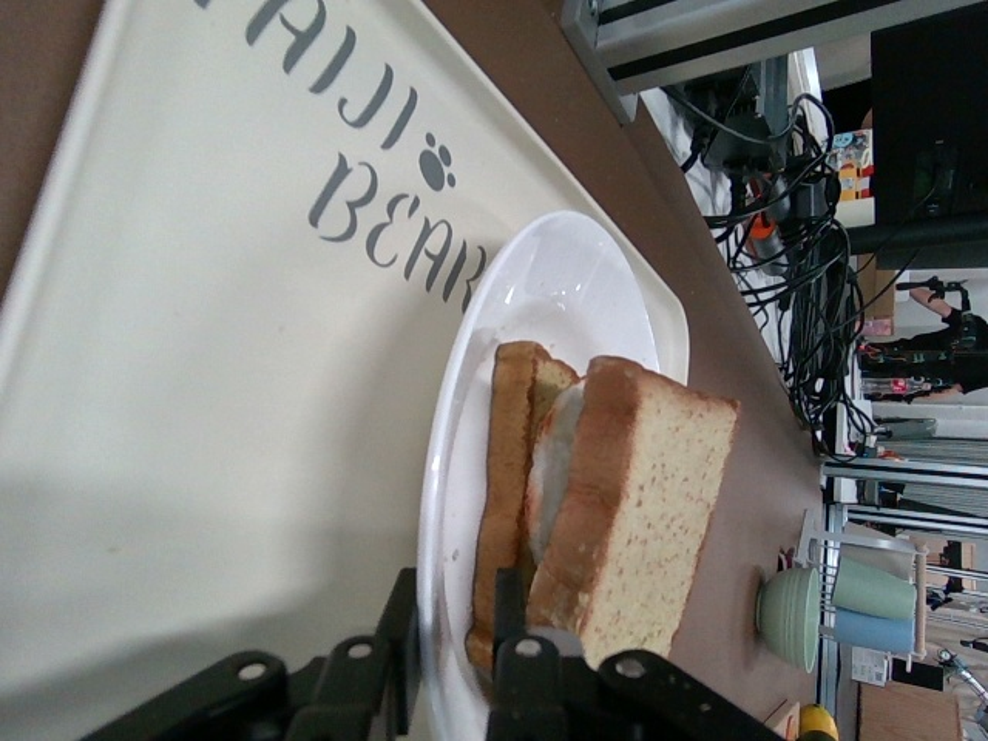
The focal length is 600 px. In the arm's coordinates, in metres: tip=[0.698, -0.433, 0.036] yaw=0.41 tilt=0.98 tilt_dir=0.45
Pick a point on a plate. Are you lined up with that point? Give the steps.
Plate: pixel (561, 289)
Going straight down, the gripper lands at: (368, 576)
Gap right in the picture ≈ 0.087 m
Gap up in the picture ≈ 0.093 m
Picture right, in the arm's axes = (cos(yaw), sin(yaw)) = (cos(0.41), sin(0.41)) = (0.917, 0.399)
Picture up, in the arm's axes = (-sin(yaw), cos(yaw)) = (-0.399, 0.917)
Move = gap right · picture right + gap up · picture up = 0.087 · (0.917, 0.399) + 0.093 · (-0.399, 0.917) = (0.043, 0.120) m
Target = tip + move = (0.698, -0.433) + (0.043, 0.120) = (0.741, -0.313) m
Length of the move = √(0.043² + 0.120²) = 0.127 m
Lined up (within 0.02 m)? 0.127 ≥ 0.02, so no
